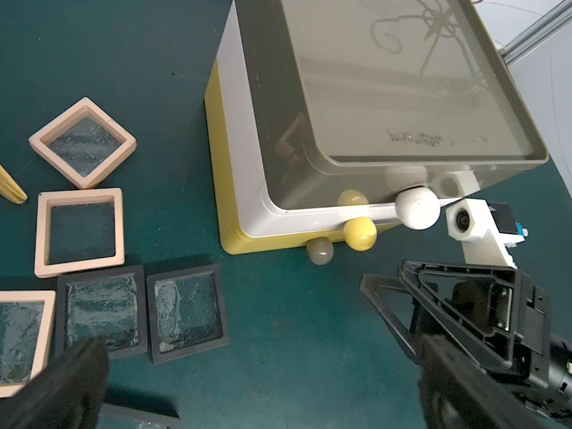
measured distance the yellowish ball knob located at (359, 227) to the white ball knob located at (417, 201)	66 millimetres.
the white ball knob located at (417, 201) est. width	28 millimetres.
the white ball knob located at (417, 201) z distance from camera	213 millimetres.
